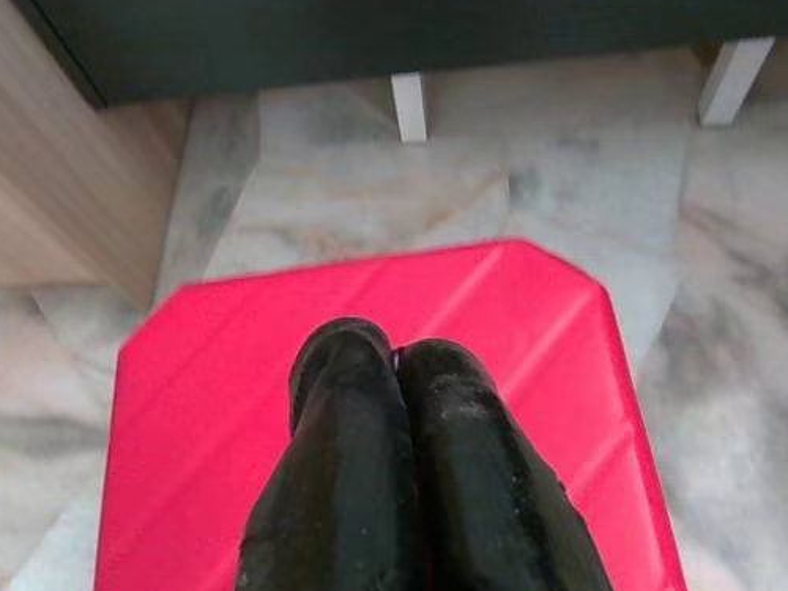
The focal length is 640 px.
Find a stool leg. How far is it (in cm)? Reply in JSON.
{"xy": [741, 59], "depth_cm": 75.3}
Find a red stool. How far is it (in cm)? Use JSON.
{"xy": [200, 410], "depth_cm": 32.3}
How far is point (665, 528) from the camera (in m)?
0.27
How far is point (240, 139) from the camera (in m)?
0.99
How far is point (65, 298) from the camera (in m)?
0.92
